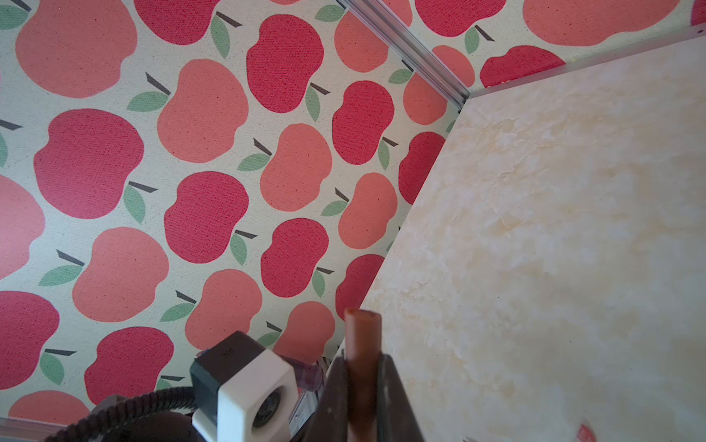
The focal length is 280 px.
closer to camera: the brown cap located at (362,375) or the surface at (262,31)?

It's the brown cap located at (362,375).

Is the surface at (401,250) or the surface at (652,370) the nearer one?

The surface at (652,370) is the nearer one.

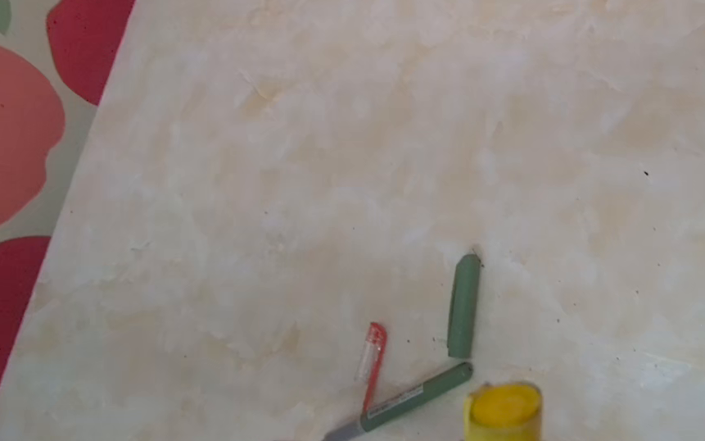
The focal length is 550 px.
closer to camera: the red cap located at (371,354) or the yellow pen cap located at (504,425)?

It's the yellow pen cap.

Is the surface at (183,430) or the loose green cap located at (463,306) the nearer one?

The loose green cap located at (463,306) is the nearer one.

